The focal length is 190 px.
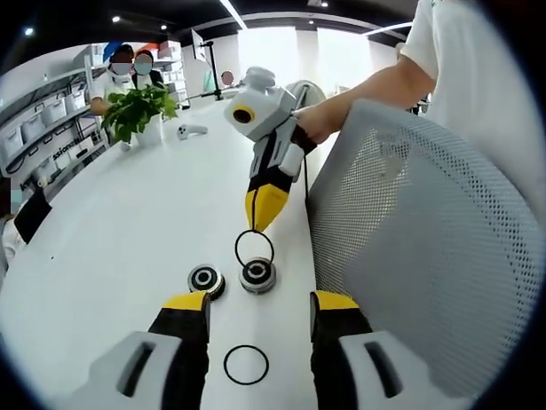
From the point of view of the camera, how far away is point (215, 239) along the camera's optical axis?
0.260 metres

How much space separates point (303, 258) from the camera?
228 mm

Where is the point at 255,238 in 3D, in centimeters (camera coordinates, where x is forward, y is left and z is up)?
(25.9, 2.5, -4.6)

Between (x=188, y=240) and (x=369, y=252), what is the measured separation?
24.5 centimetres

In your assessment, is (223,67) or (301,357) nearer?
(301,357)

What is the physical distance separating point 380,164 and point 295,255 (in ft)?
0.509

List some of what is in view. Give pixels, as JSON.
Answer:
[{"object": "loose black rubber ring", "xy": [228, 364]}]

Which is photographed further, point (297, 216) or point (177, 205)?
point (177, 205)

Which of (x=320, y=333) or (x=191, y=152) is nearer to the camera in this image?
(x=320, y=333)

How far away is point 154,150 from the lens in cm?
61.6

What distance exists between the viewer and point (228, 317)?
0.171m

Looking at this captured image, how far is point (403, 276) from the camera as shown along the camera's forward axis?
0.137 metres

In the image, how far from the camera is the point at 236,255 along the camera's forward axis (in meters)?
0.233

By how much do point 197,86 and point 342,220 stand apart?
224.12 inches

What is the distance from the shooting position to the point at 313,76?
4.448 m

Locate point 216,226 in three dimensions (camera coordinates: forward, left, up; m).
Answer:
(0.279, 0.087, -0.033)

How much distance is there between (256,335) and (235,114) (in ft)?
0.814

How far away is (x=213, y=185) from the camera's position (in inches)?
14.71
